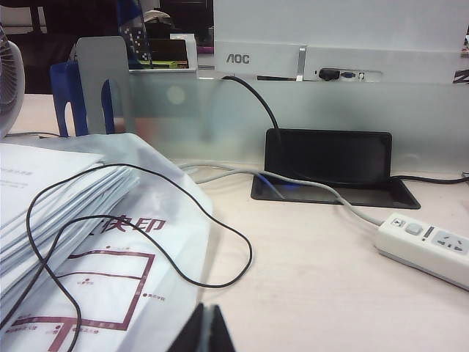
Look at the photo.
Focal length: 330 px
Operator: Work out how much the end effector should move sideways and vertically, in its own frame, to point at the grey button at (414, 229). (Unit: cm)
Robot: 21.5 cm to the right; 16.9 cm down
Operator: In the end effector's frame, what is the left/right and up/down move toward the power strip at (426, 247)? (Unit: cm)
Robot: 21.3 cm to the right; 16.9 cm down
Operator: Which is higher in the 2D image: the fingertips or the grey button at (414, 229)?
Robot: the grey button at (414, 229)
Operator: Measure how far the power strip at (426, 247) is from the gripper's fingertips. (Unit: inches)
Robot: 13.9 in
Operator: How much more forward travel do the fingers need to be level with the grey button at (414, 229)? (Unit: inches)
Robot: 10.1 in
